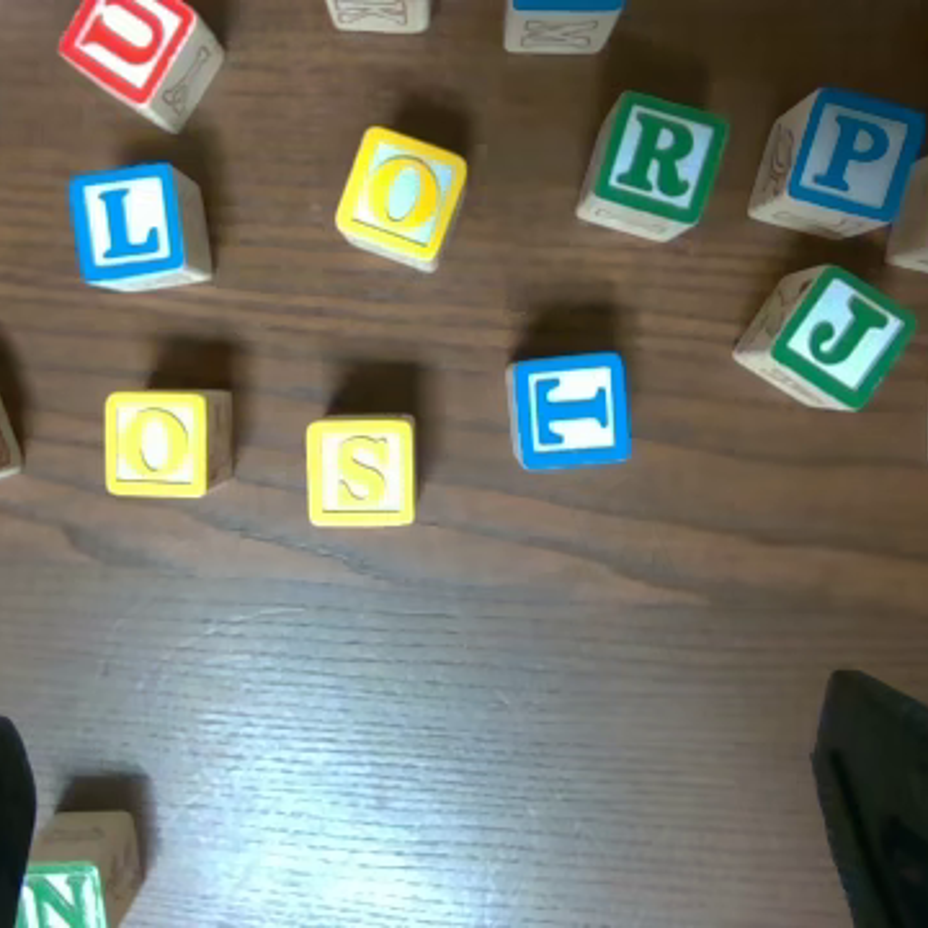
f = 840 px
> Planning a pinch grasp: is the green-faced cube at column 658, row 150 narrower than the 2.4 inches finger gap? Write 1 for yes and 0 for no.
1
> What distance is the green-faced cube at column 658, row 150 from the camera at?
Roughly 224 millimeters
